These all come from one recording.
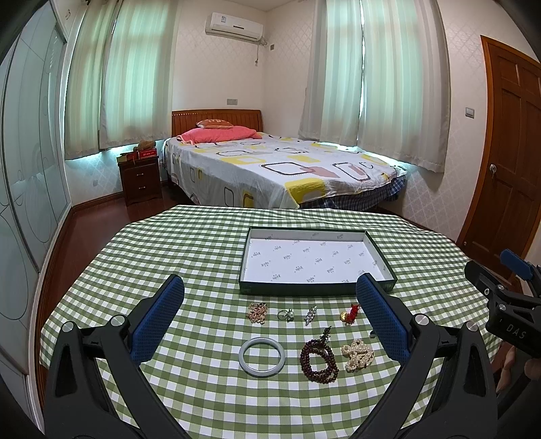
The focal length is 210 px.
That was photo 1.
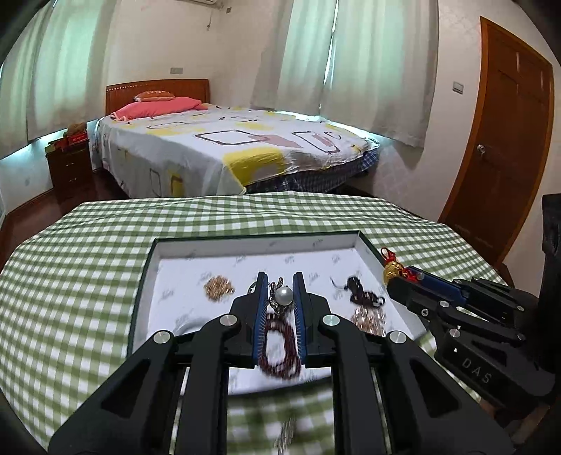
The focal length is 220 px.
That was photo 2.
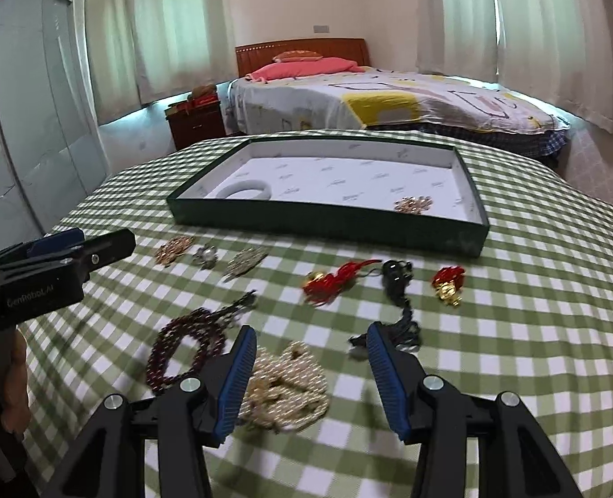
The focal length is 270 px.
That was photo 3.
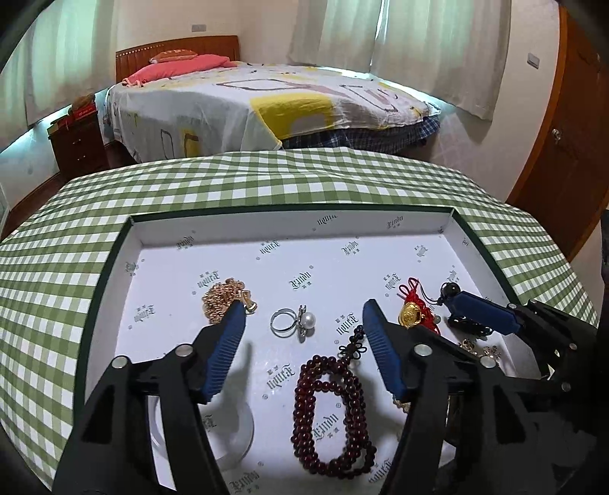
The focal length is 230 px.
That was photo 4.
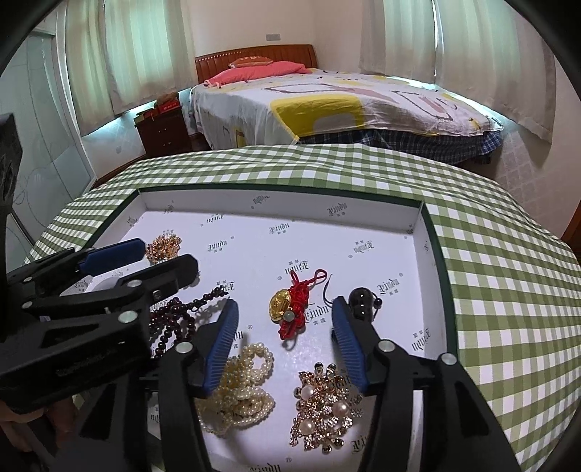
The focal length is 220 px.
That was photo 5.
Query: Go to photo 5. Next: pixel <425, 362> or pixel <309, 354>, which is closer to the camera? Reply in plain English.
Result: When pixel <425, 362> and pixel <309, 354> are compared by distance to the camera, the closer is pixel <425, 362>.
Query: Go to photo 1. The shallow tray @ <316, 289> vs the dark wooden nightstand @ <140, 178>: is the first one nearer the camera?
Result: Yes.
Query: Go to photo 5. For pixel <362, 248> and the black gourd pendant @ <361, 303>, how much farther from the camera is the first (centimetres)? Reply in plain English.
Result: Compared with the black gourd pendant @ <361, 303>, pixel <362, 248> is farther from the lens by 5 cm.
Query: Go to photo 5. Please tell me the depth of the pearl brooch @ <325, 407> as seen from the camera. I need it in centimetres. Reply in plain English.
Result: The pearl brooch @ <325, 407> appears at a camera distance of 9 cm.
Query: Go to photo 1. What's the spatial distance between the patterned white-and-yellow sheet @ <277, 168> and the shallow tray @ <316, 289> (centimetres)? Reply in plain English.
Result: The real-world distance between the patterned white-and-yellow sheet @ <277, 168> and the shallow tray @ <316, 289> is approximately 73 cm.
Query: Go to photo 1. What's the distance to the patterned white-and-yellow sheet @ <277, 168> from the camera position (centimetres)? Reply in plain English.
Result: In camera coordinates, the patterned white-and-yellow sheet @ <277, 168> has a depth of 100 cm.
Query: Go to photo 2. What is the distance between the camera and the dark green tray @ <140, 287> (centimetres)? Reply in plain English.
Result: The z-distance from the camera to the dark green tray @ <140, 287> is 20 cm.
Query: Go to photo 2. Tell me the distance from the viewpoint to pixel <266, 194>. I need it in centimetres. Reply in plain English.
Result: The depth of pixel <266, 194> is 54 cm.
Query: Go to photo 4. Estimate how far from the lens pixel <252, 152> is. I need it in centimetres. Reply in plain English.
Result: The distance from the camera to pixel <252, 152> is 35 cm.
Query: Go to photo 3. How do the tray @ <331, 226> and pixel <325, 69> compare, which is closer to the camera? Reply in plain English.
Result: When the tray @ <331, 226> and pixel <325, 69> are compared by distance to the camera, the closer is the tray @ <331, 226>.
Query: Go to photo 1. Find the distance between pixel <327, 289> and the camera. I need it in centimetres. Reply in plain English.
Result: Relative to the camera, pixel <327, 289> sits at a depth of 37 cm.
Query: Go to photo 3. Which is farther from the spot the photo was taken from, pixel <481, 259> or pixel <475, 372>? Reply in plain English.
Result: Looking at pixel <481, 259> and pixel <475, 372>, the one further back is pixel <481, 259>.
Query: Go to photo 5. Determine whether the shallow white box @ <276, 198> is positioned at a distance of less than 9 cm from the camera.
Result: No.
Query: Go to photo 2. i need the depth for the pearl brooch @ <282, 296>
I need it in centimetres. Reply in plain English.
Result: The camera sees the pearl brooch @ <282, 296> at a depth of 12 cm.
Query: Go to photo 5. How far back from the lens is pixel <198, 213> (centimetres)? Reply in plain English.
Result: The camera sees pixel <198, 213> at a depth of 24 cm.
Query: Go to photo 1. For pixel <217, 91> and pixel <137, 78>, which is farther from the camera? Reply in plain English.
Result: Ranking pixel <217, 91> and pixel <137, 78> by depth, the farther comes out as pixel <217, 91>.
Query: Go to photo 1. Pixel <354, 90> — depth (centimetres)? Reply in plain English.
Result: The range from the camera to pixel <354, 90> is 165 cm.
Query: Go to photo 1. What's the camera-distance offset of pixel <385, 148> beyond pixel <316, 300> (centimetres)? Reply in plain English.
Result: The depth of pixel <385, 148> exceeds that of pixel <316, 300> by 124 cm.
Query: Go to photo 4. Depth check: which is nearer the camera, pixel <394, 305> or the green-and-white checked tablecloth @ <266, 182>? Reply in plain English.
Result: Checking pixel <394, 305> against the green-and-white checked tablecloth @ <266, 182>, the one with less depth is pixel <394, 305>.
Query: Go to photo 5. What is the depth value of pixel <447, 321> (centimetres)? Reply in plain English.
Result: Looking through the camera, pixel <447, 321> is about 10 cm away.
